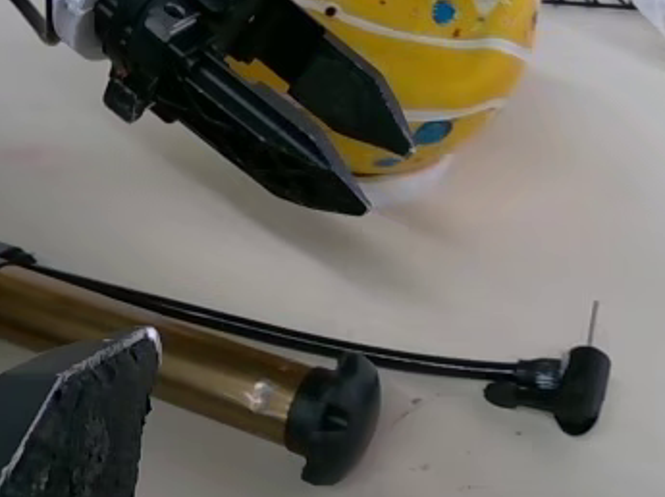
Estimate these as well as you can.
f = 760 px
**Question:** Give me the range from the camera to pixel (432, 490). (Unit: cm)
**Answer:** approx. 23.9 cm

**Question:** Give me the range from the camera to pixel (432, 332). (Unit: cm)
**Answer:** approx. 29.6 cm

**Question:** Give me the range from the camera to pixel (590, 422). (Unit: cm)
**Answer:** approx. 25.8 cm

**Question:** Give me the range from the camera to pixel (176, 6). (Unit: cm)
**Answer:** approx. 23.3 cm

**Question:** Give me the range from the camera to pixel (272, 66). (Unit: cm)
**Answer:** approx. 28.7 cm

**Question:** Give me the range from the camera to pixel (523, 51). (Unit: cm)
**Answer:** approx. 31.3 cm

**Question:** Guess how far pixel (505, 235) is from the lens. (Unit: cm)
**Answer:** approx. 35.0 cm

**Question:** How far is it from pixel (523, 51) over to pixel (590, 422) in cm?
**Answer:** approx. 15.2 cm

